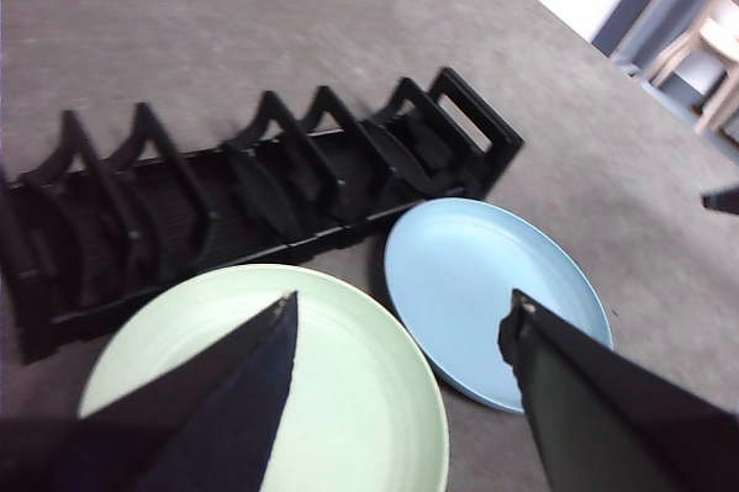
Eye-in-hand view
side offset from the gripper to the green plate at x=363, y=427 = 2.5 centimeters left.
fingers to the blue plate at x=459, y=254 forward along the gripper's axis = 32.9 centimeters.
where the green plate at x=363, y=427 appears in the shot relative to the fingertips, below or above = Below.
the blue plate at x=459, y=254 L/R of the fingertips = Right.
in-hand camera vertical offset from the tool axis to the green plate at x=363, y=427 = 18.4 centimeters down.
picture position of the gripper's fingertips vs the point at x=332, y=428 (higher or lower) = Higher.
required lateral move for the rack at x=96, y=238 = Left.
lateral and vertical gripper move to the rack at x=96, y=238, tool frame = 19.2 centimeters left; 7.6 centimeters down.
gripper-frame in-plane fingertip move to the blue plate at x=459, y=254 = 4.9 centimeters right; 14.9 centimeters down.
